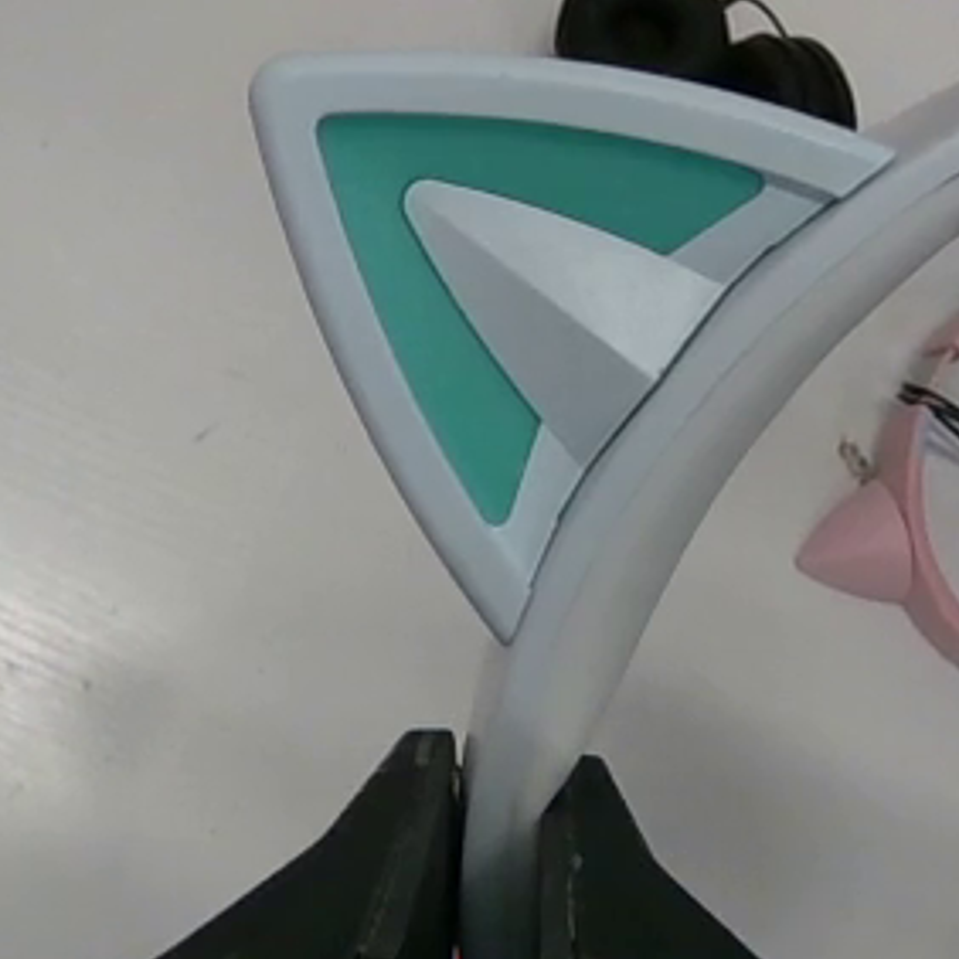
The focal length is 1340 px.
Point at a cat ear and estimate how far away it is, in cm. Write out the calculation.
Position in the image: (855, 549)
Endpoints: (804, 542), (909, 542)
Apparent span = 909 - 804 = 105 px
Physical span ≈ 4.3 cm
Distance = focal length × physical span / apparent span = 1340 × 4.3 / 105 = 54.9 cm
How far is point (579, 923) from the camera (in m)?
0.094
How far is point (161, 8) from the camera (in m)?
0.489
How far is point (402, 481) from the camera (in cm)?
11.6
